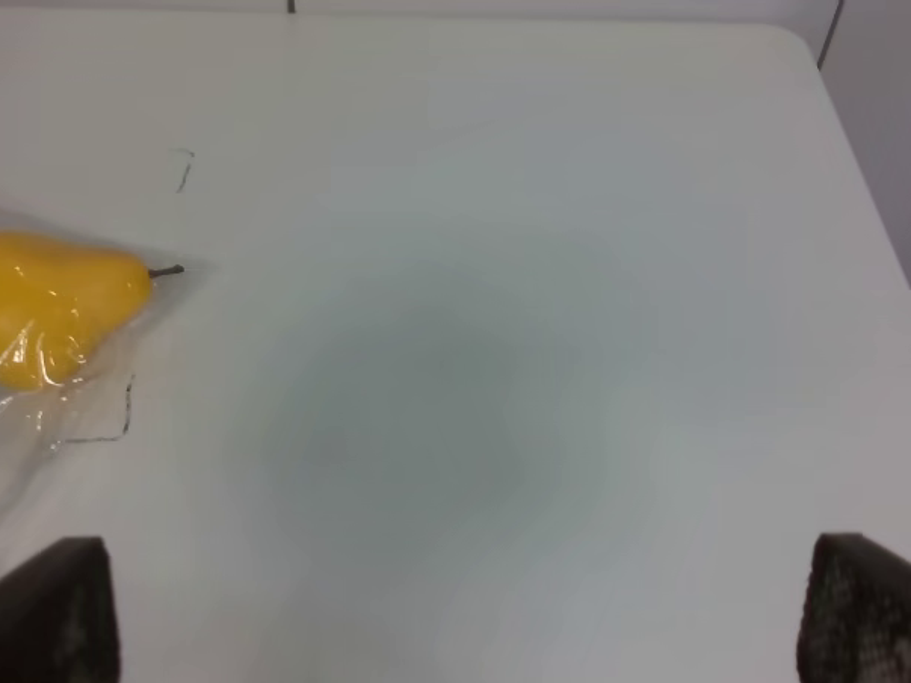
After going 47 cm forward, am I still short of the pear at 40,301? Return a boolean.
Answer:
false
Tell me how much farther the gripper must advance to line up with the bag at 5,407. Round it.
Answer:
approximately 31 cm
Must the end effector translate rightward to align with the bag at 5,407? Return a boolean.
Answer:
false
